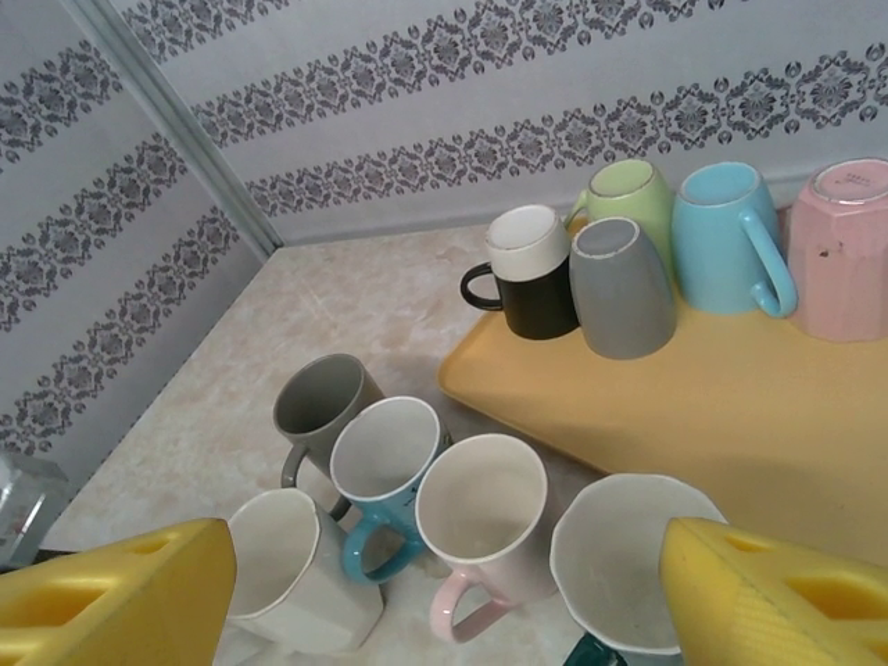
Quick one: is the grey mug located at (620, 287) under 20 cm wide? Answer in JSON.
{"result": true}
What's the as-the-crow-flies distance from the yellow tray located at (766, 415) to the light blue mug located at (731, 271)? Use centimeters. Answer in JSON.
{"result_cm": 11.5}
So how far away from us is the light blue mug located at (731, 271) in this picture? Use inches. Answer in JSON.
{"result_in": 16.7}
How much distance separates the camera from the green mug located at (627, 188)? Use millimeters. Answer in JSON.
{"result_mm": 456}
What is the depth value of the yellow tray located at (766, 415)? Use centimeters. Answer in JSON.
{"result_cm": 38.2}
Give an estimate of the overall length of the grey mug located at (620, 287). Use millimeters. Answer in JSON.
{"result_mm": 117}
